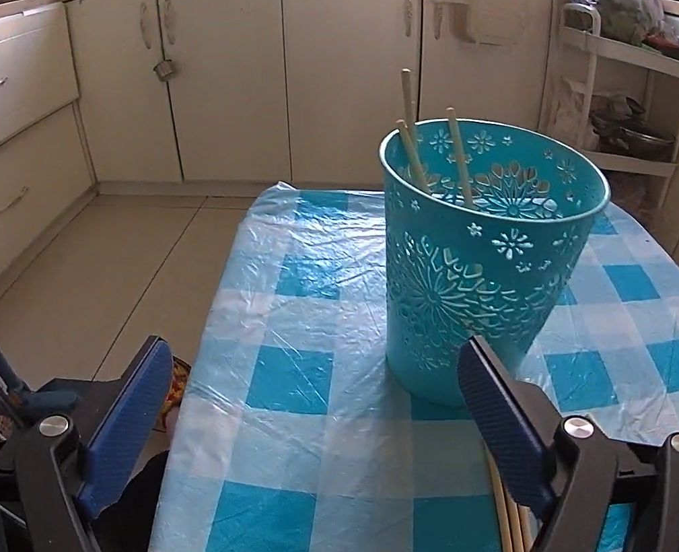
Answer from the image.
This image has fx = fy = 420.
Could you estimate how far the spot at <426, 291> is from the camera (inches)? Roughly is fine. 8 in
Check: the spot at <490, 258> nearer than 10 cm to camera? no
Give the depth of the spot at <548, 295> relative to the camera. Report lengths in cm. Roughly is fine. 20 cm
